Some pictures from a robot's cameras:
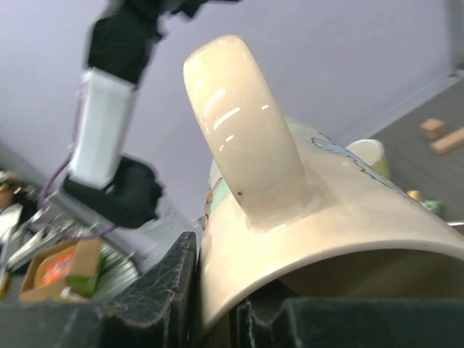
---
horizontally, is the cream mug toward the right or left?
Right

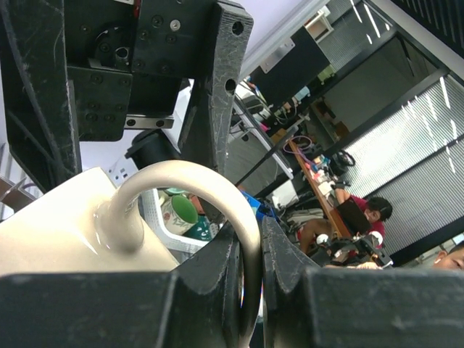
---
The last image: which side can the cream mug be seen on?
Left

